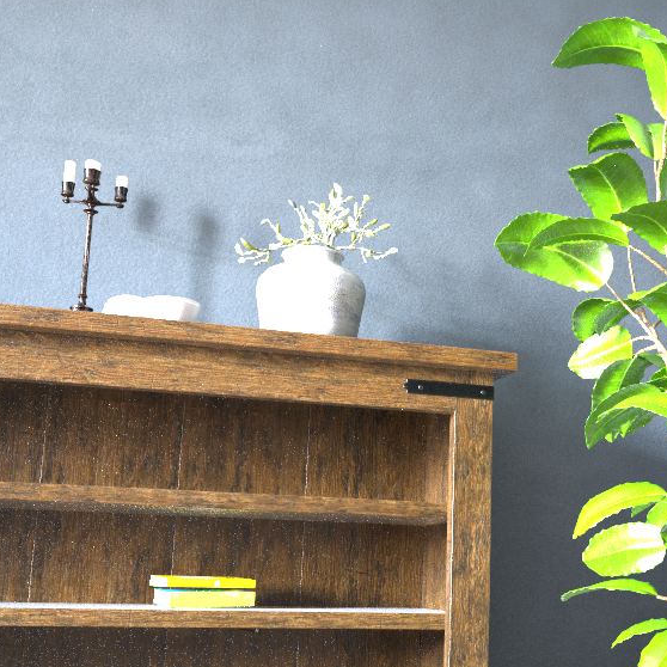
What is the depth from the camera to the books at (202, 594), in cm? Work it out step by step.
Edges: (152, 591), (256, 594)
True size parallel to the image plane: about 21.9 cm
Size in the image = sqrt((256 - 152)^2 + (594 - 591)^2) = 104 px
Focal length: about 1060 px
Distance from the camera = focal length * true size / size in the image = 1060 * 21.9 / 104 = 223.2 cm
